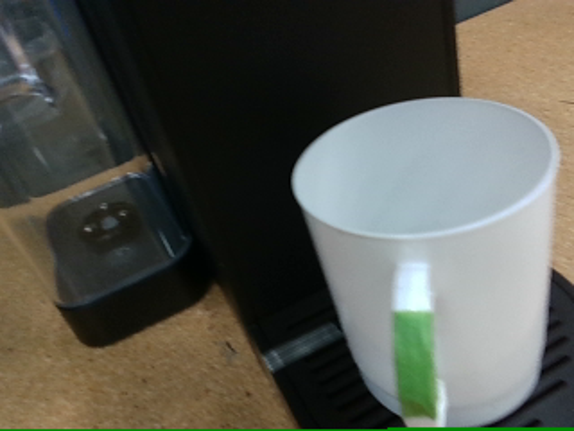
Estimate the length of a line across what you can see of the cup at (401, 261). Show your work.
Real size: about 6.4 cm
Opposite edges: (320, 261), (549, 261)
Size in pixels = 549 - 320 = 229 px
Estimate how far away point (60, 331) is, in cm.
30.8
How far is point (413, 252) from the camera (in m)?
0.132
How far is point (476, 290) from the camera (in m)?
0.140
